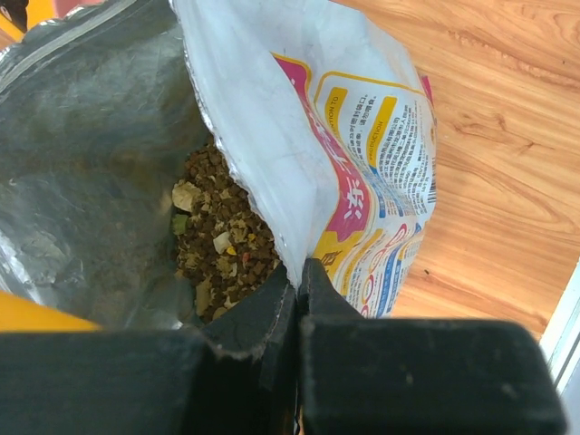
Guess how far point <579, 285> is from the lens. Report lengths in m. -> 0.419 metres.
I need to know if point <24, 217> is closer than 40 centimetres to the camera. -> Yep.
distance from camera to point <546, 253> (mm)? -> 404 millimetres.
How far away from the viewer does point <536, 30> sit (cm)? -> 36.9 centimetres.
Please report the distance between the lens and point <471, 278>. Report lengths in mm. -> 417 millimetres.
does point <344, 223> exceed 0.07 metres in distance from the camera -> Yep.
